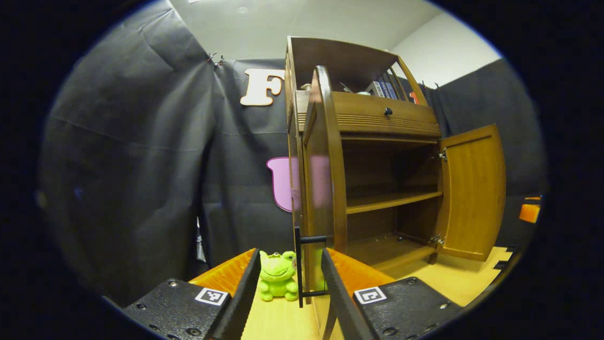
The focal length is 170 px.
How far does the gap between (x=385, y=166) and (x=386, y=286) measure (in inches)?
32.23

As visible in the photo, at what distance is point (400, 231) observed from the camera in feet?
2.428

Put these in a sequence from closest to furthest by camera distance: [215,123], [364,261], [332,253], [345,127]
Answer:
1. [332,253]
2. [345,127]
3. [364,261]
4. [215,123]

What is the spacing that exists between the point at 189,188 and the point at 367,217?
786 millimetres

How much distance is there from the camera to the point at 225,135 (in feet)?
2.425

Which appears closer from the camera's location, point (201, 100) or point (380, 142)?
point (380, 142)

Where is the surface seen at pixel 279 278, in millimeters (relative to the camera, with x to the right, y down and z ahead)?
(-64, 395, 437)

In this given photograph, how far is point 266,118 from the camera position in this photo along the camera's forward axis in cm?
78.6

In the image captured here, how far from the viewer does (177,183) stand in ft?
1.376

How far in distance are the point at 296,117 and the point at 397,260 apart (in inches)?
26.81

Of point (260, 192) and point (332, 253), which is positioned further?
point (260, 192)

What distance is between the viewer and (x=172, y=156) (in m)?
0.418

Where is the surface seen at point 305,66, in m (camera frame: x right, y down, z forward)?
(0.031, -0.607, 0.729)

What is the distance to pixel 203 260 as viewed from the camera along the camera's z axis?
0.543 meters

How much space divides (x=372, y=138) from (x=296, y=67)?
617 millimetres

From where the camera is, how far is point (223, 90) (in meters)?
0.767

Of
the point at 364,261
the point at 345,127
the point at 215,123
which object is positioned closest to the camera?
the point at 345,127

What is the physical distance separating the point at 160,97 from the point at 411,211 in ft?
3.761

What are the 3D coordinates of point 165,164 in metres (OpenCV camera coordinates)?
(-0.402, -0.020, 0.386)

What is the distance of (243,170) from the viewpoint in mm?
753

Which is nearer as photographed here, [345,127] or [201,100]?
[345,127]

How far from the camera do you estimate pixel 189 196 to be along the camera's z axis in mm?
462

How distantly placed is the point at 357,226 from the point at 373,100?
2.101ft
